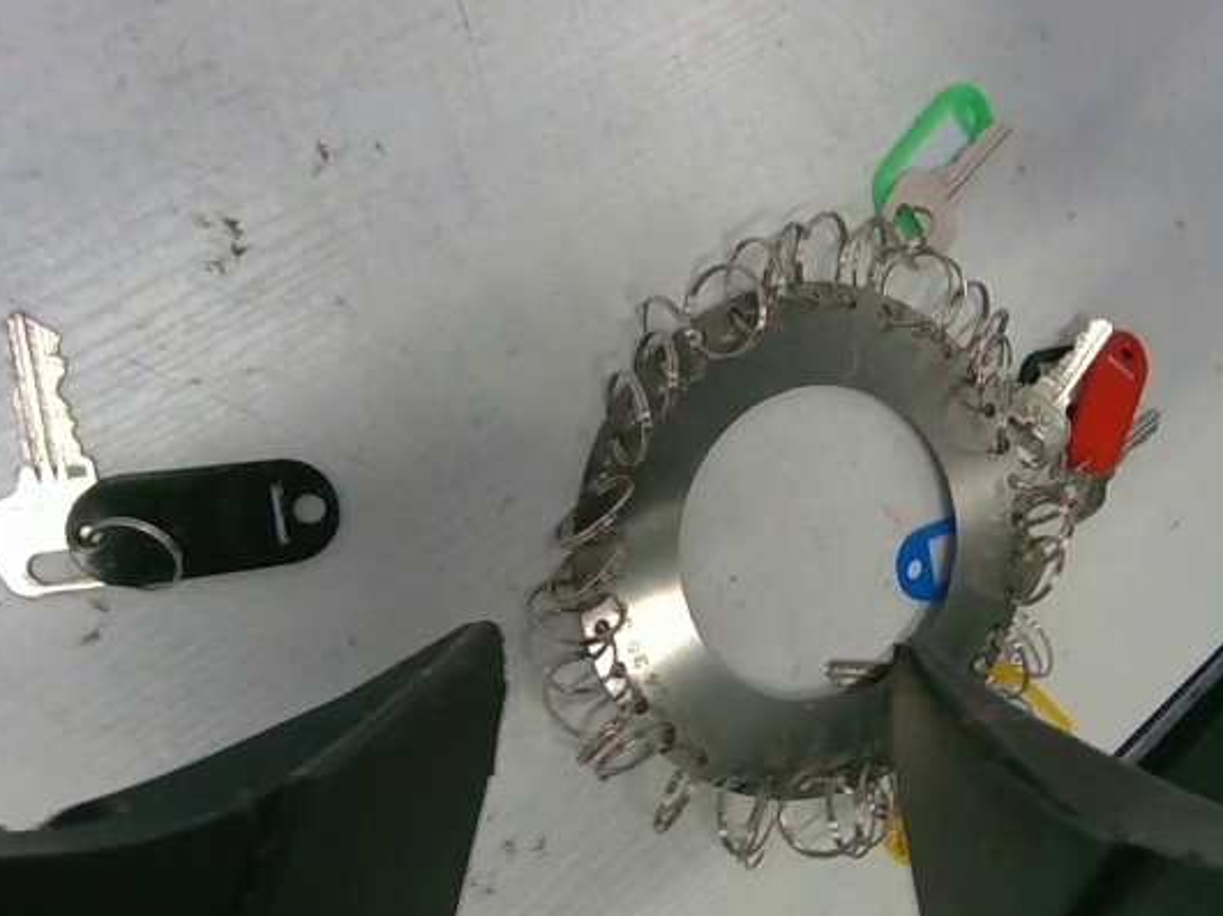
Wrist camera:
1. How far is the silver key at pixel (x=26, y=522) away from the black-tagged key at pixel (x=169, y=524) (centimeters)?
2.4 centimeters
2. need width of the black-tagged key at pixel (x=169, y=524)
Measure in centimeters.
2.1 centimeters
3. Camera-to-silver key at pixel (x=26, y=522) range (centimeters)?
17.0 centimeters
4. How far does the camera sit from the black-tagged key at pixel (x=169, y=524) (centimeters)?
17.7 centimeters
